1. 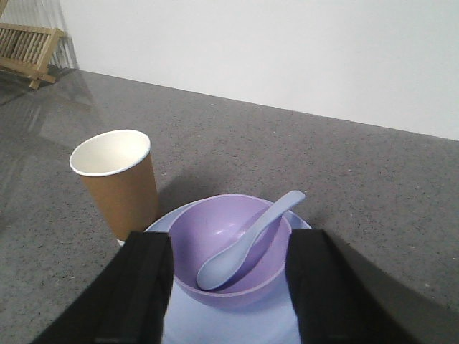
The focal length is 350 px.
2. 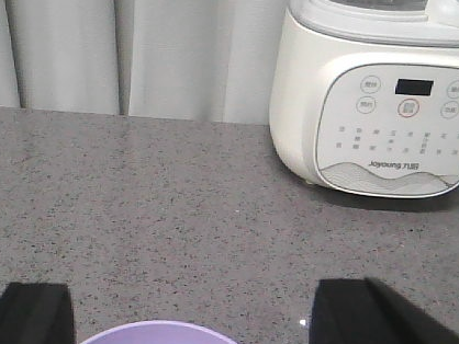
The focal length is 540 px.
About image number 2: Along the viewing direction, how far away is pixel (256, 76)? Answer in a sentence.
It's 672 mm away.
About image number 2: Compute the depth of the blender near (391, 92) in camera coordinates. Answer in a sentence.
It's roughly 486 mm from the lens.
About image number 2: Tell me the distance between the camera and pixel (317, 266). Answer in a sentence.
That's 472 mm.
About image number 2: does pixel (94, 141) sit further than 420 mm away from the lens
yes
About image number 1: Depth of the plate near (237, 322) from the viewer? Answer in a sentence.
Its depth is about 351 mm.
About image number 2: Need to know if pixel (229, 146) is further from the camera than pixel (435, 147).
yes
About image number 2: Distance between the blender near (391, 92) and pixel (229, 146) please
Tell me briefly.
About 217 mm, straight-line.
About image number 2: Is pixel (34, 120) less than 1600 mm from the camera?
yes
